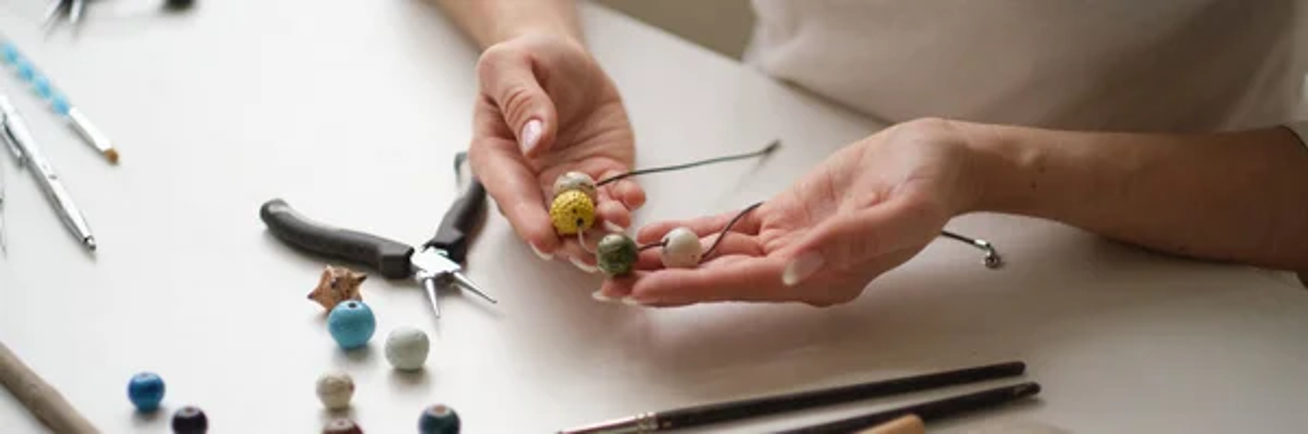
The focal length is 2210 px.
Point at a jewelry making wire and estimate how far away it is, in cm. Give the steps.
Pixel: (696, 164)
Edge pixels: (596, 184), (779, 147)
Size in pixels = √((779 - 596)² + (184 - 147)²) = 187 px
Real size ≈ 9.0 cm
Distance from the camera = focal length × real size / size in pixels = 2210 × 9.0 / 187 = 106.4 cm
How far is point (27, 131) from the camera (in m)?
1.030
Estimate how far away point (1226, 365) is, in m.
0.894
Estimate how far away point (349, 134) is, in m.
1.061
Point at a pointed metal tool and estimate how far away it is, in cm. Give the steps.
Pixel: (391, 251)
Edge pixels: (269, 230), (467, 251)
Size in pixels = √((467 - 269)² + (251 - 230)²) = 199 px
Real size ≈ 8.5 cm
Distance from the camera = focal length × real size / size in pixels = 2210 × 8.5 / 199 = 94.4 cm
